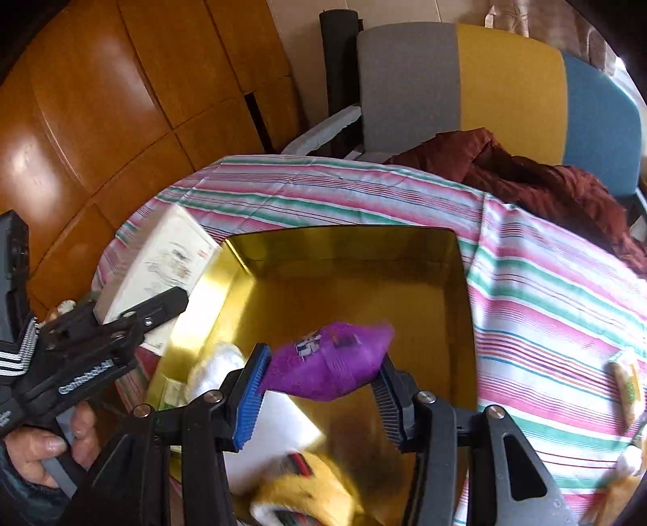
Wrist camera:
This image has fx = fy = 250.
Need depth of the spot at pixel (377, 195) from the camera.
36.4 centimetres

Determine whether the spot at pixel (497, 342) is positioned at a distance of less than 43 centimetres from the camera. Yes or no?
Yes

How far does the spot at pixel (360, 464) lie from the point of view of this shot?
16.4 centimetres

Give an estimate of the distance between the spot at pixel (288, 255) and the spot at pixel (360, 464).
25.0 centimetres

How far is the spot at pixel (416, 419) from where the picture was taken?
6.9 centimetres

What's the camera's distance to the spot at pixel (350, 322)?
24.8 centimetres

